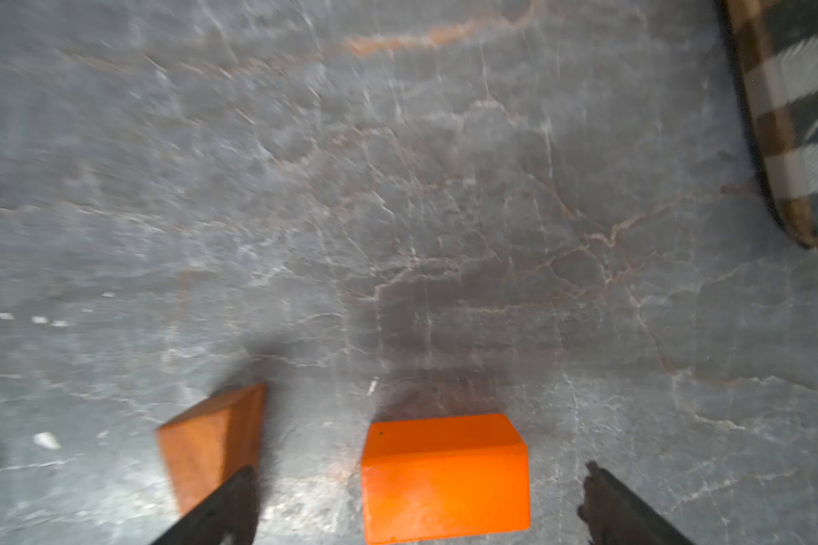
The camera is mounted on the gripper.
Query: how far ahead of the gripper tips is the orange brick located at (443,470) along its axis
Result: The gripper's remaining advance to be level with the orange brick located at (443,470) is 0.016 m.
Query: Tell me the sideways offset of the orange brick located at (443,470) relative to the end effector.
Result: To line the gripper up with the orange brick located at (443,470), it needs to move 0.005 m right.
